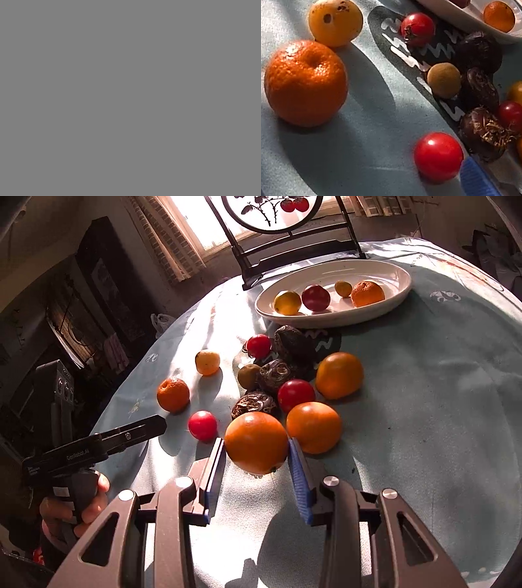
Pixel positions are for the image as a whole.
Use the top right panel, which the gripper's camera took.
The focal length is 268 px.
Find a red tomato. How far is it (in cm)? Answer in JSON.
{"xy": [438, 156], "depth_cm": 14.2}
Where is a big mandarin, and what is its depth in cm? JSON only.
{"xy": [306, 82], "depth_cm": 12.7}
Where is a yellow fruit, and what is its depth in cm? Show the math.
Pixel: (335, 21)
Endpoints: (319, 0), (350, 41)
Size in pixels = √((350 − 319)² + (41 − 0)²) = 51 px
True size ≈ 3.7 cm
Depth = focal length × true size / size in pixels = 268 × 3.7 / 51 = 19.4 cm
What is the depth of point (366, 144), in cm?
15.6
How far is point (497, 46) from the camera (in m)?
0.217
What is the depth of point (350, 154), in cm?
14.8
